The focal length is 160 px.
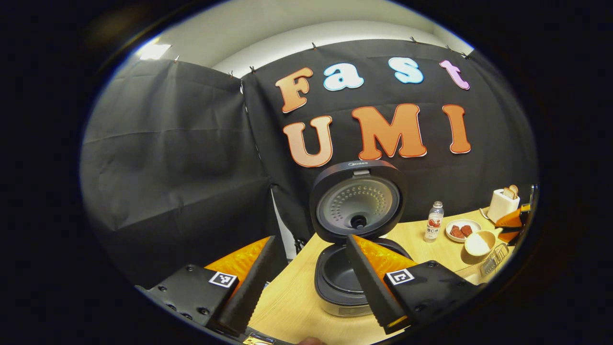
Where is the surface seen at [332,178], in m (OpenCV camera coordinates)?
(0.050, 0.010, 0.294)

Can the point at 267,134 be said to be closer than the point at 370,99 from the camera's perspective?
No

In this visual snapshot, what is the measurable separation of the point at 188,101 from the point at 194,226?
0.762 m

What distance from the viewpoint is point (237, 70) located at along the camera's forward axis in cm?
98.0

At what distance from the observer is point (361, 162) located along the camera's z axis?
0.285m

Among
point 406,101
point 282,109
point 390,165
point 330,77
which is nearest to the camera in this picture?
point 390,165

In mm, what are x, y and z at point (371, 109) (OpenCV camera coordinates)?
(340, -381, 678)

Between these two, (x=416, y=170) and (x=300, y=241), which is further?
(x=300, y=241)

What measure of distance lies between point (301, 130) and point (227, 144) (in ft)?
1.541

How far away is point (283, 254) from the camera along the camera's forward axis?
116.7 centimetres

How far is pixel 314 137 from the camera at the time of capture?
877 mm

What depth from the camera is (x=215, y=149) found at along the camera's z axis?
29.15 inches

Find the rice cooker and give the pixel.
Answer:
(345, 282)

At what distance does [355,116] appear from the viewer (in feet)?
2.394

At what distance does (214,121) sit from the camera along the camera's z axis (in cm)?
75.6

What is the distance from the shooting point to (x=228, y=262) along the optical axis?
83 mm

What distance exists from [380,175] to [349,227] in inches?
7.34

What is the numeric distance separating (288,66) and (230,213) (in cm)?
115.0
